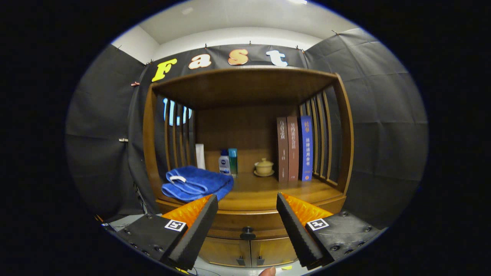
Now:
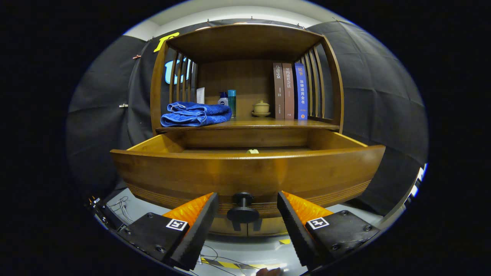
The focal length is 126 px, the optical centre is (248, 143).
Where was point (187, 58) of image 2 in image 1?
[181, 105]
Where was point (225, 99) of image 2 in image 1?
[226, 158]
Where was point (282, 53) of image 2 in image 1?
[287, 99]
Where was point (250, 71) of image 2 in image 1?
[251, 121]
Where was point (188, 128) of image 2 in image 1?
hidden
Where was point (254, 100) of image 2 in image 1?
[257, 157]
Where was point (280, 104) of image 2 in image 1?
[284, 168]
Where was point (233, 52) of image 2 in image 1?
[232, 101]
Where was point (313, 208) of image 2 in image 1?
on the gripper
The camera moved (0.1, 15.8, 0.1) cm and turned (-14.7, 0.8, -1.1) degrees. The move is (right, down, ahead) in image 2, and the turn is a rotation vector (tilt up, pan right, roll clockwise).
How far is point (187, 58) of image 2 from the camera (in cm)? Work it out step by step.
In image 1: (181, 105)
Lens distortion: too large to triangulate
Estimated depth ≈ 39.6 cm
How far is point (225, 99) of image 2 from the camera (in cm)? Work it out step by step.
In image 1: (226, 158)
Lens distortion: too large to triangulate
Estimated depth ≈ 54.4 cm
